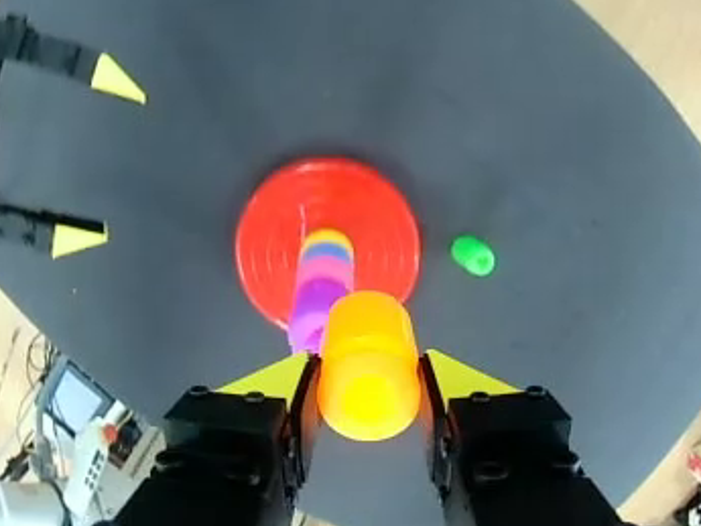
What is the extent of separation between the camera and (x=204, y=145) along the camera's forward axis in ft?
1.251

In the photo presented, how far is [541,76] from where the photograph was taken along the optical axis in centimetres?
36.9

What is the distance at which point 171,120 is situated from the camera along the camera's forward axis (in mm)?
374

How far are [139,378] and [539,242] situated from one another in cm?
46.4

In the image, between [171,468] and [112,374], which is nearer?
[171,468]

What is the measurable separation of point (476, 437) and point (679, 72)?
5.215 ft

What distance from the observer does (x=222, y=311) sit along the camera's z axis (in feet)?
1.385

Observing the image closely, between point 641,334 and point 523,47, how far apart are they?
14.78 inches

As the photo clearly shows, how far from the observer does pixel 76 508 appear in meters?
0.434

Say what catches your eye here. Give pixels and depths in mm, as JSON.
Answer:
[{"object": "small green cylinder", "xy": [474, 256], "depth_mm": 360}, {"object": "orange cylinder", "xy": [370, 364], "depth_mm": 115}]

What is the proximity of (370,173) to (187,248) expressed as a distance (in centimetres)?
19.4

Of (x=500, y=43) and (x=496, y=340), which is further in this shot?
(x=496, y=340)

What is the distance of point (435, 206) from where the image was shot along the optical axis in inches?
15.77

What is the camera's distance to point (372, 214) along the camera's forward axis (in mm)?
377

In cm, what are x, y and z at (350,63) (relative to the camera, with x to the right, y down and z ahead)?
(-0.2, -18.2, 36.6)

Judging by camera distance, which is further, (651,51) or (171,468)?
(651,51)

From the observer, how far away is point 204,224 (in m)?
0.400

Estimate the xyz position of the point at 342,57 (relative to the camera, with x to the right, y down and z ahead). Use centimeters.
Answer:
(-1.0, -18.8, 36.4)
